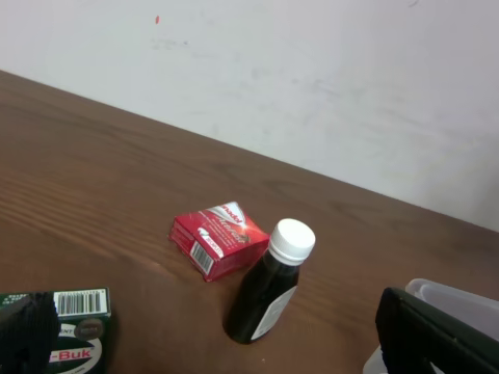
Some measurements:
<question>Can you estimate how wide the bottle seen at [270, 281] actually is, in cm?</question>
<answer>4</answer>
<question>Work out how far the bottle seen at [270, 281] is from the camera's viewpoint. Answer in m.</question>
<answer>0.25</answer>
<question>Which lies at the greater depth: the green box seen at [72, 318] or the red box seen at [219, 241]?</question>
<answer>red box</answer>
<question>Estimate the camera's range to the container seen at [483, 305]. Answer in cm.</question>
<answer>25</answer>
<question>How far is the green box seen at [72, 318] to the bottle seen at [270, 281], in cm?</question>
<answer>14</answer>
